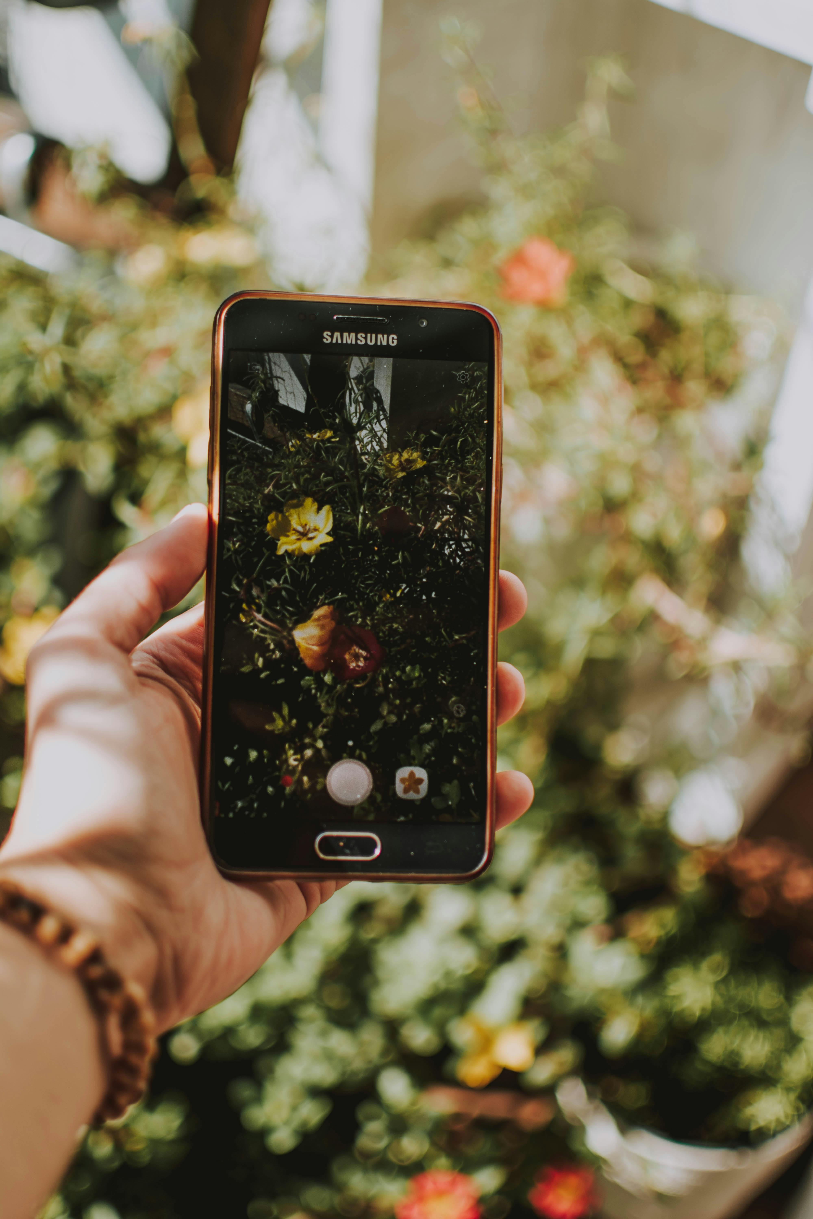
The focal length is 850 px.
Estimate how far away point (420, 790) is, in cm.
22.5
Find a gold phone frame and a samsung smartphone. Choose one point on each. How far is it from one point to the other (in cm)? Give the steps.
Gold phone frame: pixel (210, 592), depth ≈ 22.0 cm
Samsung smartphone: pixel (352, 590), depth ≈ 22.5 cm
Offset across the image ≈ 3.7 cm
Depth offset = 22.5 − 22.0 = 0.5 cm
Total distance = √(offset across the image² + depth offset²) = √(3.7² + 0.5²) = 3.7 cm
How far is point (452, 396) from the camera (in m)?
0.223
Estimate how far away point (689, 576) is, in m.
0.331
